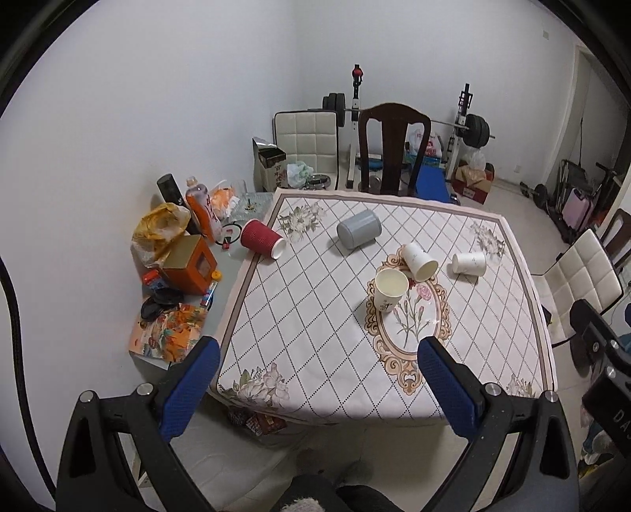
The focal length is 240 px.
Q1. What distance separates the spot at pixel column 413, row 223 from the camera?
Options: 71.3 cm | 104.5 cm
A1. 71.3 cm

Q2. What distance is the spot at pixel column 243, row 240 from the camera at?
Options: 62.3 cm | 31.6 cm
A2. 62.3 cm

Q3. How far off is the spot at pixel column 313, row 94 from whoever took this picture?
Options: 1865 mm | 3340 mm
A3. 1865 mm

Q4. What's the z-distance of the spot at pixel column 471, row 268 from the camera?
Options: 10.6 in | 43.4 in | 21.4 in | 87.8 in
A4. 21.4 in

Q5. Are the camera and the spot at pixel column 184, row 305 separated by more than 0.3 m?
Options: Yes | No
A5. Yes

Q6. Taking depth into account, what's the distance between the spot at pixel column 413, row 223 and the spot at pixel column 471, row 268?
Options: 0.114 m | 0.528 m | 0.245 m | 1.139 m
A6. 0.245 m

